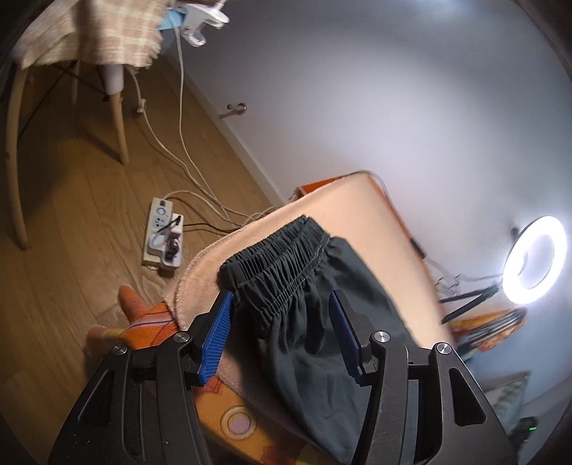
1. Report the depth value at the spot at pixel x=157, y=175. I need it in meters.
I'd estimate 0.477 m.
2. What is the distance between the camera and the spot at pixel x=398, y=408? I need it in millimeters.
The depth is 41 mm.
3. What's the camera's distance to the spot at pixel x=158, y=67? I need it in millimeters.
About 635 mm from the camera.
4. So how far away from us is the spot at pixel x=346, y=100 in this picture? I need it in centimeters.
Its depth is about 49.3 cm.
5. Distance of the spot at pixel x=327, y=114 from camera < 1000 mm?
yes
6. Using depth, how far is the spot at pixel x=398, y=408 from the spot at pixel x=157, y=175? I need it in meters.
Looks like 0.595 m.
